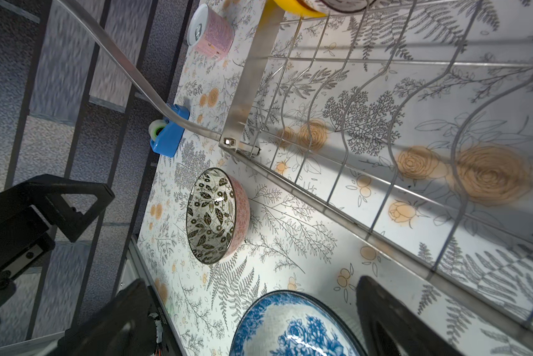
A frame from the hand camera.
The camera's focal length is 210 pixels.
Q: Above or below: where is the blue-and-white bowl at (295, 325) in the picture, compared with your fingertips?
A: Below
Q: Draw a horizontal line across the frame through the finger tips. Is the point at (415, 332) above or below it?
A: Below
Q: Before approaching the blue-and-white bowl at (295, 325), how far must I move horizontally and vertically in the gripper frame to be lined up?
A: Right: 1.6 in, down: 4.6 in
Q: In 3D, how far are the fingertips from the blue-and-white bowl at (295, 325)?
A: About 5.2 in
